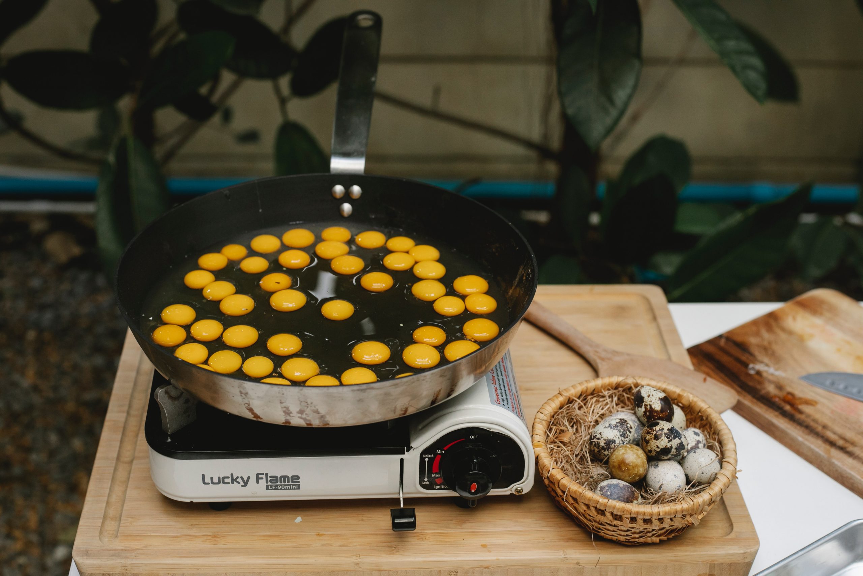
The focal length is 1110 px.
Along the viewing direction, how far away is the black stove burner tray @ <266, 435>?
[A] 47.6 cm
[B] 184.5 cm
[C] 363.1 cm
[D] 93.7 cm
[D]
how far away is the gas canister release lever @ <401, 512> from the camera in this shot
[A] 65.4 cm
[B] 45.8 cm
[C] 93.4 cm
[C]
Tell me the distance from the viewpoint to the frying pan @ <322, 208>.
[A] 43.2 cm
[B] 70.7 cm
[C] 115.8 cm
[D] 189.7 cm
[C]
